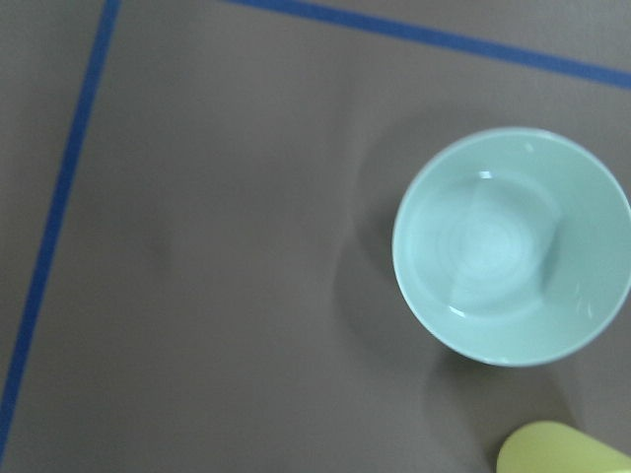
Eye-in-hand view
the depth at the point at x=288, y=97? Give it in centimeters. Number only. 27.2
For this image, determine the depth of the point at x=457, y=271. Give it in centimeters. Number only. 26.3
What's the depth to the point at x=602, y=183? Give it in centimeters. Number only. 22.9
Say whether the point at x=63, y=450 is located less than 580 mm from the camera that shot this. yes
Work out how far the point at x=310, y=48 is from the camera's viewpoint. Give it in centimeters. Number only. 27.2
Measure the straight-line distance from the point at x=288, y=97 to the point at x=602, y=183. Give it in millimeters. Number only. 175
